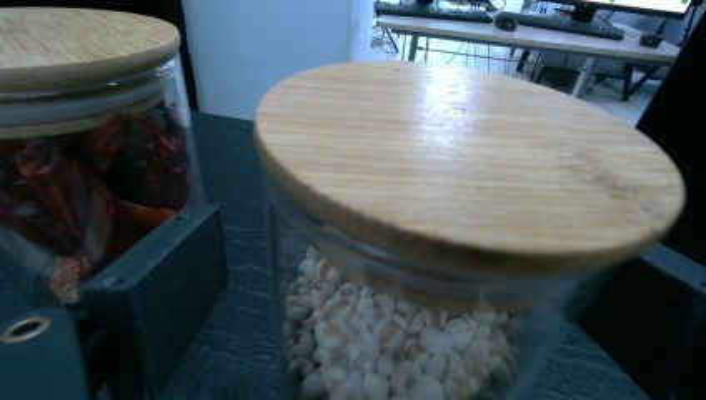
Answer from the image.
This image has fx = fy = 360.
(1) Find the distance between pixel (665, 92) and the camera. Answer in a sentence.
Solution: It's roughly 1.025 m from the lens.
(2) Report the depth difference of pixel (347, 29) with respect to pixel (39, 42). Answer in a sentence.
Solution: Depth difference is 1.471 m.
(3) How long would a straight line from pixel (114, 15) to pixel (72, 85) be? Tell me briefly.
Solution: ~0.055 m
(4) Looking at this photo, what's the depth of pixel (114, 15)? Tell me briefly.
Solution: About 0.119 m from the camera.
(5) What's the camera's distance to pixel (72, 85)? Tell me briefly.
Solution: About 0.080 m.
